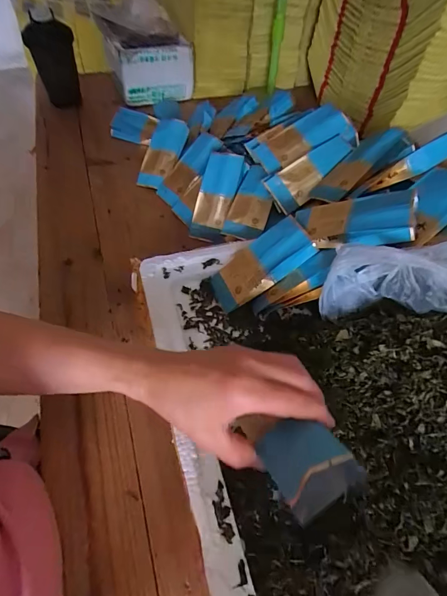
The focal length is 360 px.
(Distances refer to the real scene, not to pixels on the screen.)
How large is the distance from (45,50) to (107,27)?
0.13m

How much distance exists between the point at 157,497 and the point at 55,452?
10.5cm

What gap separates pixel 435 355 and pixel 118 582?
0.31 metres

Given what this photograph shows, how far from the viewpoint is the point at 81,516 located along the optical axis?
31.4cm

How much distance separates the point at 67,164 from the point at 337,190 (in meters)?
0.48

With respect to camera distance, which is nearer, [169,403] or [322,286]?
[169,403]

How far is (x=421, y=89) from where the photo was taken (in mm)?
599

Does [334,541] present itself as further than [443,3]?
No

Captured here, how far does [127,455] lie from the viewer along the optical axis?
33.8 centimetres

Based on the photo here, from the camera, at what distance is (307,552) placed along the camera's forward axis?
270 millimetres

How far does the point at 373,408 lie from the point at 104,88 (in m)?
0.89

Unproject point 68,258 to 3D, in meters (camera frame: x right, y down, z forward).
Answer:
(-0.217, -0.055, 0.503)

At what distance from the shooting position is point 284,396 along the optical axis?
0.839 feet

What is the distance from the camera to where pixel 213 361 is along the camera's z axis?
27.7cm

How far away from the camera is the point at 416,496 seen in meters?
0.28

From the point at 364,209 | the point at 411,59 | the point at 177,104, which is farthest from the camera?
the point at 177,104

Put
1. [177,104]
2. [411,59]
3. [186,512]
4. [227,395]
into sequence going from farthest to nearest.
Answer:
[177,104]
[411,59]
[186,512]
[227,395]

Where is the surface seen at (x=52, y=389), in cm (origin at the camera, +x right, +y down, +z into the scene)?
(-15.1, 8.0, 31.7)

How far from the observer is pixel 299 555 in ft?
0.89

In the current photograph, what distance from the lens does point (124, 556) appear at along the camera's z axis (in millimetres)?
298

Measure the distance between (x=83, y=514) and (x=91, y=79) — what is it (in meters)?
0.92

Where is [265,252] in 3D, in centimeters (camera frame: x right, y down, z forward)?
(4.9, -5.3, 42.2)

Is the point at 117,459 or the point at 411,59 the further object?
the point at 411,59
